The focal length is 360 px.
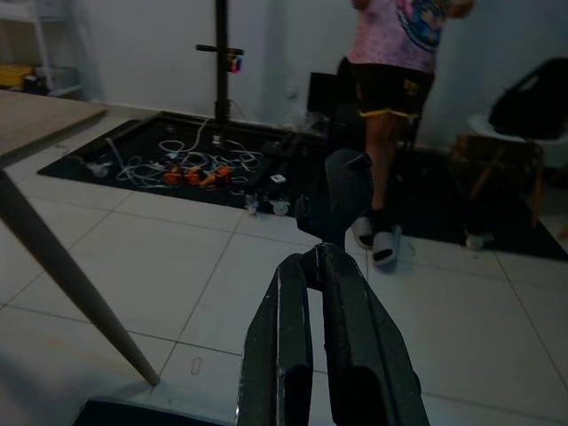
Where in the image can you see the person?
(390,81)

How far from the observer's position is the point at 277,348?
0.070 metres

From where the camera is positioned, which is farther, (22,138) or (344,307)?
(22,138)

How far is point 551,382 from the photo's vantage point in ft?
3.298

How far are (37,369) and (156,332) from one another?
0.984 ft

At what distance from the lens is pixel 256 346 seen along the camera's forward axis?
2.83 inches

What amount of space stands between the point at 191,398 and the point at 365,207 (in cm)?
94.9

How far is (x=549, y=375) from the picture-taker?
3.361 feet

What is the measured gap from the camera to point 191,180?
1741 millimetres

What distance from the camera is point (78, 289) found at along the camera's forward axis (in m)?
0.675

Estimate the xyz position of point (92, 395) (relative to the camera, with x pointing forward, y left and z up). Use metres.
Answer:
(0.912, 0.482, -0.469)

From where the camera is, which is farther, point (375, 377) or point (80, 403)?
point (80, 403)

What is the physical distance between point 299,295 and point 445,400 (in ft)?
3.468

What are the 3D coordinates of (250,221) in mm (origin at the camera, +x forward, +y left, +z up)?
(1570, 147, -57)

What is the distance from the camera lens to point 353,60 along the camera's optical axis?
1409 mm

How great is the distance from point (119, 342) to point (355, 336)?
88.7 cm

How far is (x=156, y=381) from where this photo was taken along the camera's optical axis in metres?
0.949

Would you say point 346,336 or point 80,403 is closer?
point 346,336
